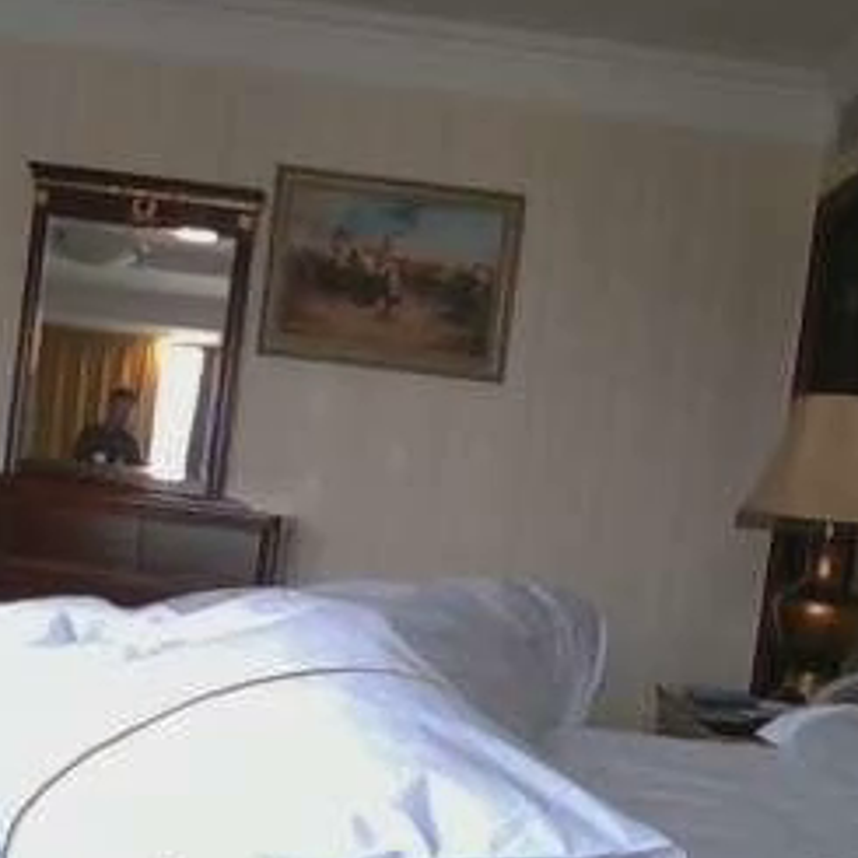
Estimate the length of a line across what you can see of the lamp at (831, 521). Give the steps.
Physical size ≈ 54.0 cm
Opposite edges: (804, 396), (857, 635)
Apparent size = sqrt((857 - 804)^2 + (635 - 396)^2) = 245 px
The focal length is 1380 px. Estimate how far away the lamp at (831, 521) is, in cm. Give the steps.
Distance from the camera = focal length * physical size / apparent size = 1380 * 54.0 / 245 = 304.2 cm
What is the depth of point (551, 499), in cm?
425.9
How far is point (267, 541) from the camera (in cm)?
383.1
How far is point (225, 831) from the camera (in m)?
0.843
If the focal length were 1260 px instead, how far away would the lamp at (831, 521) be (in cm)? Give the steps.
Distance from the camera = focal length * physical size / apparent size = 1260 * 54.0 / 245 = 277.7 cm
